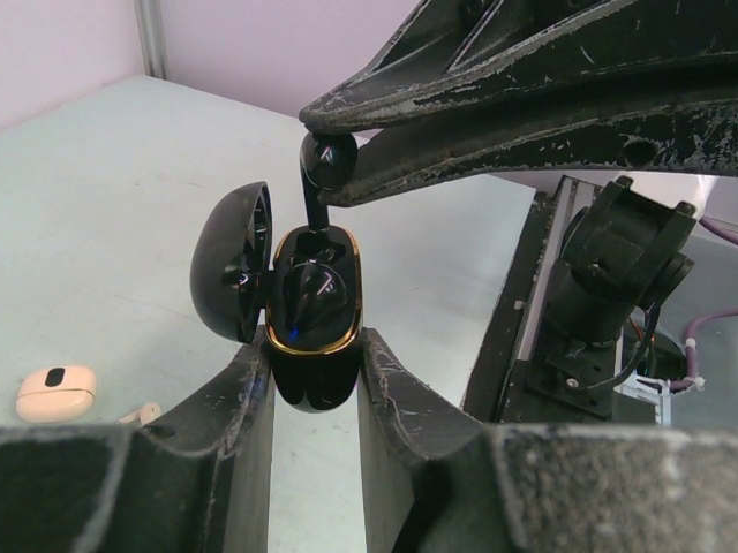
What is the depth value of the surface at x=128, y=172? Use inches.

It's about 24.0 in away.

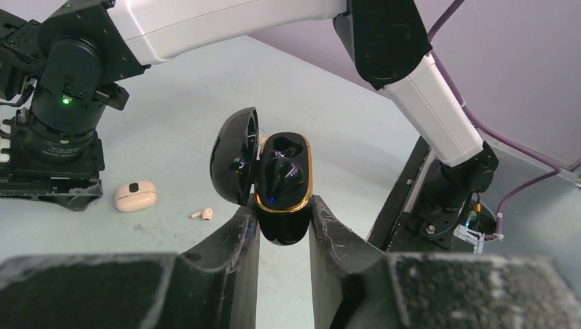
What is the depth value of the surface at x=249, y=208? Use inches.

It's about 4.8 in away.

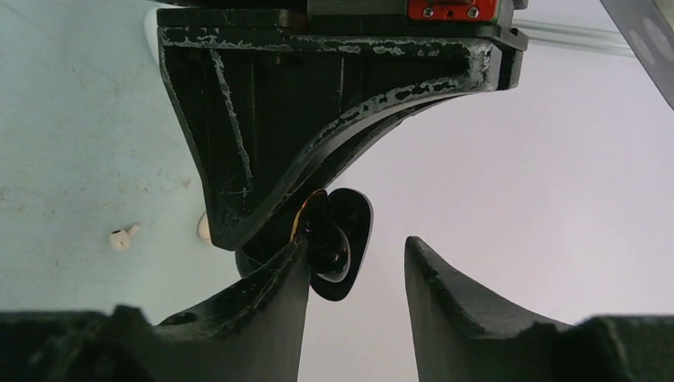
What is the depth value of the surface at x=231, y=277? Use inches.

It's about 21.9 in away.

